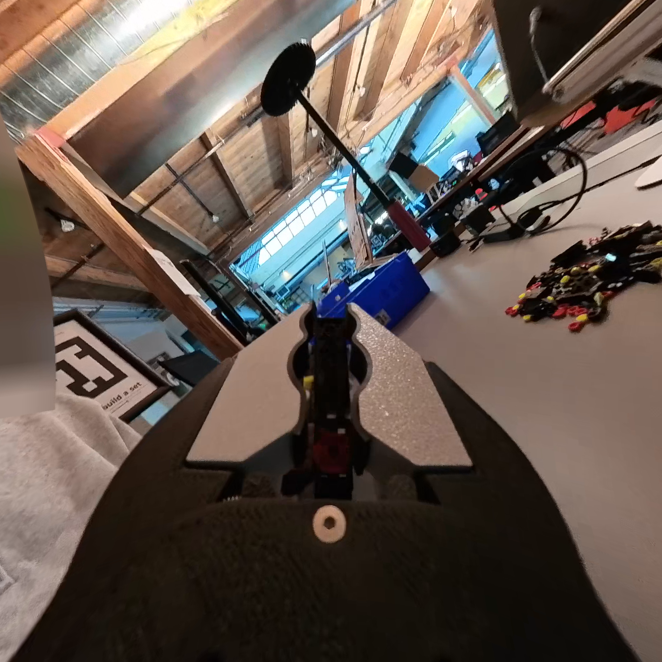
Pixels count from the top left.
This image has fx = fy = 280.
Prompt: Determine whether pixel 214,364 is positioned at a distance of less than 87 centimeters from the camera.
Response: no

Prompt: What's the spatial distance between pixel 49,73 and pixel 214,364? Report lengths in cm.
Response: 174.6

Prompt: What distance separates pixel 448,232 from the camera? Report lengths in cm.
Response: 75.9

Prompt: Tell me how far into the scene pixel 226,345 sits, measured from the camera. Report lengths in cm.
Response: 198.7

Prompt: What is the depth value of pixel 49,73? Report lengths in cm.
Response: 146.9

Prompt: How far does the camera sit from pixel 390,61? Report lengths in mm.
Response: 4831

